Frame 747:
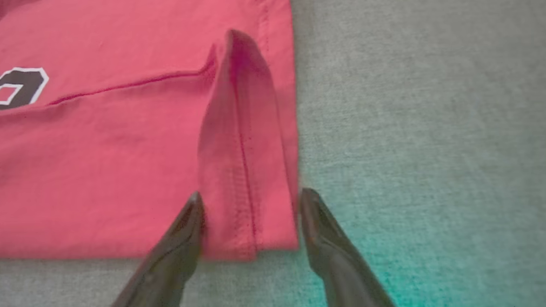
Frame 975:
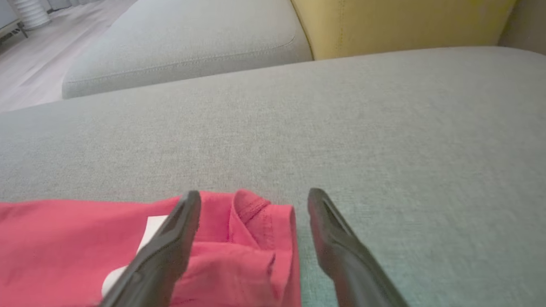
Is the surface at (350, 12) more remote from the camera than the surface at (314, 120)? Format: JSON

{"answer": true}

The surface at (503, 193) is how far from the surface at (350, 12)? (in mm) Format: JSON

{"answer_mm": 370}

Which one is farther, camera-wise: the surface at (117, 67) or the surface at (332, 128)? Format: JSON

{"answer": "surface at (117, 67)"}

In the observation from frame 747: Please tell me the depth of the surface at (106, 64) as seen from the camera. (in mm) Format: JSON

{"answer_mm": 143}

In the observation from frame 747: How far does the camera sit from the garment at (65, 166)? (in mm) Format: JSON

{"answer_mm": 113}

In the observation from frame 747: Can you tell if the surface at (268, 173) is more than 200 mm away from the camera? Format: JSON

{"answer": false}

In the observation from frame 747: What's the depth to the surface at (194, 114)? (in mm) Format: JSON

{"answer_mm": 120}

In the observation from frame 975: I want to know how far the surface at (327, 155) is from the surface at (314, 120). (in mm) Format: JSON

{"answer_mm": 50}

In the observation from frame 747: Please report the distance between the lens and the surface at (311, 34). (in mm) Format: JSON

{"answer_mm": 147}

